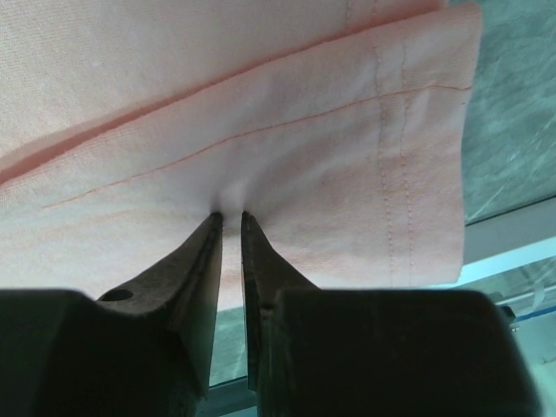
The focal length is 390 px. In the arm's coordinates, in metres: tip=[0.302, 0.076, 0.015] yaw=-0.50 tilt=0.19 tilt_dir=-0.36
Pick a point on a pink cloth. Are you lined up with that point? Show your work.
Pink cloth: at (121, 90)
Where the gripper would land: (229, 215)
Gap right in the image ~ -0.027 m
Gap up in the image ~ 0.063 m
Image right, in the arm's axes = (cos(yaw), sin(yaw)) = (cos(-0.50), sin(-0.50)) = (0.878, -0.479)
Image up, in the arm's axes = (-sin(yaw), cos(yaw)) = (0.479, 0.878)
Move = gap right * image right + gap up * image up = -0.027 * (0.878, -0.479) + 0.063 * (0.479, 0.878) = (0.006, 0.068) m
Target = tip + move = (0.302, 0.076) + (0.006, 0.068) = (0.308, 0.144) m
Distance to move = sqrt(0.006**2 + 0.068**2) = 0.068 m
Lined up (within 0.02 m)? 0.068 >= 0.02, so no
